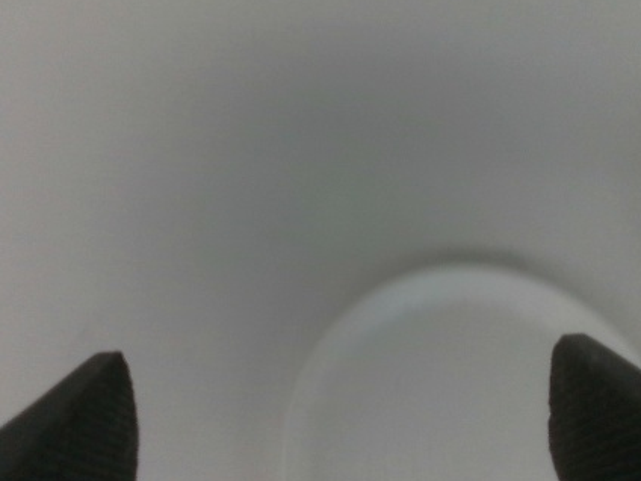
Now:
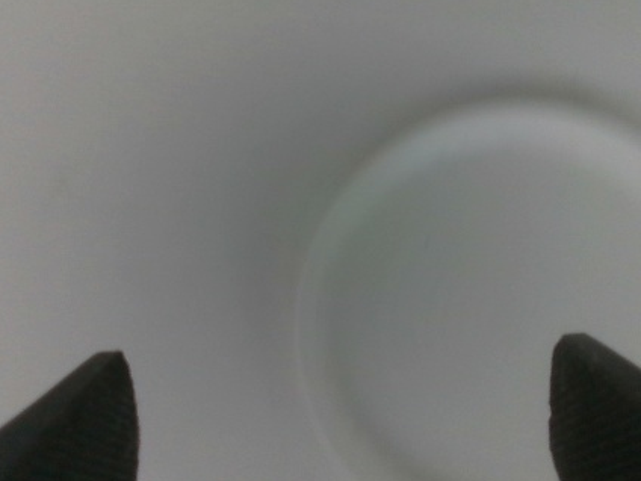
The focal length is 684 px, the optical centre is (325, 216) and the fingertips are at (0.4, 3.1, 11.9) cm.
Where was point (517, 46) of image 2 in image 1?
[465, 221]
